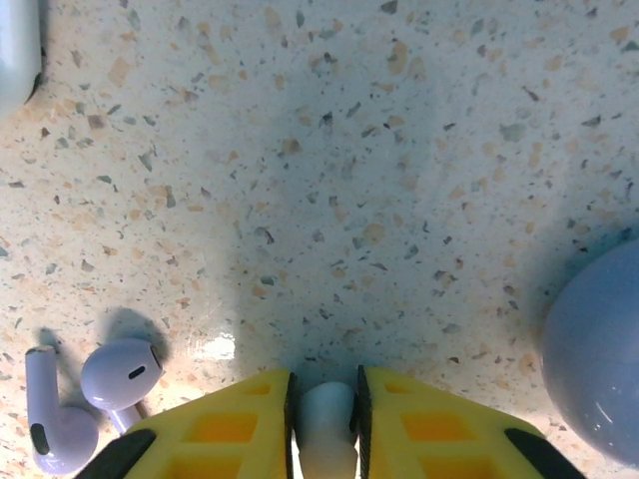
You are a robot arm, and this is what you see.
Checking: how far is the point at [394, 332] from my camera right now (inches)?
3.5

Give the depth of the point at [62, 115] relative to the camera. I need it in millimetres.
80

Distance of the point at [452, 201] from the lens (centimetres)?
7.9

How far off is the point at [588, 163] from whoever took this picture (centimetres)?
7.5

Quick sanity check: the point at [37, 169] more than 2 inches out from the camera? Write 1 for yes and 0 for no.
1

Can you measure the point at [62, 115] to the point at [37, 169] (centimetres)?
1.4

